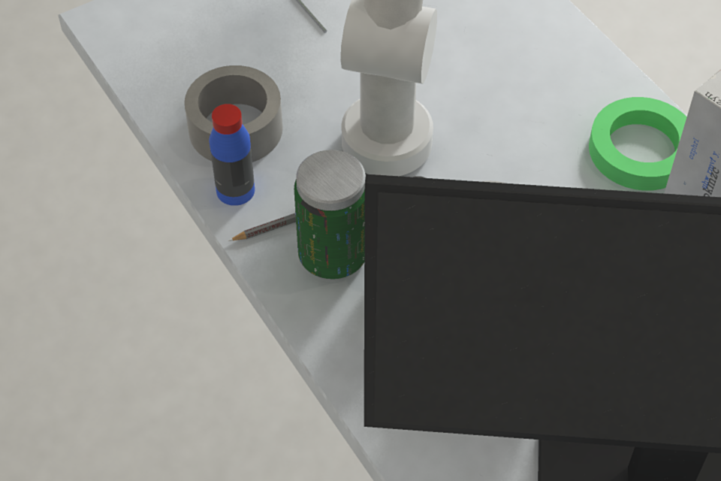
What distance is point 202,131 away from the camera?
144.1cm

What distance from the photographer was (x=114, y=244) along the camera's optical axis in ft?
8.440

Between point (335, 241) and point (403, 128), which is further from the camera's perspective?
point (403, 128)

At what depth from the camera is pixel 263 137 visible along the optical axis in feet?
4.772

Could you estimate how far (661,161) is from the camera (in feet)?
4.740

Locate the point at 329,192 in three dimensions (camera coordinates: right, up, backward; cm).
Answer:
(-3.0, 4.7, -128.4)

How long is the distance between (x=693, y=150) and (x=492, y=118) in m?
0.271

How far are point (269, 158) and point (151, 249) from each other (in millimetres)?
1134

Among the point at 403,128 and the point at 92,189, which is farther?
the point at 92,189

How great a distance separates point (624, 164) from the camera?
4.730 feet

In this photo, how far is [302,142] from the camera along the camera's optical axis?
58.74 inches

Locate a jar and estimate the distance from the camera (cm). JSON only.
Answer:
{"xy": [330, 213], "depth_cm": 129.0}

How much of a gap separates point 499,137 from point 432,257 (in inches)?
22.73

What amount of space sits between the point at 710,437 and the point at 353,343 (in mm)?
377

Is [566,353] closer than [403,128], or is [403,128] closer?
[566,353]

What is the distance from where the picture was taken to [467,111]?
151.9 centimetres

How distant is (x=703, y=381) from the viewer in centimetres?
104.5

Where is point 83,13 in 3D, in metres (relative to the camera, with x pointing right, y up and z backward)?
(-0.334, 0.273, -1.613)
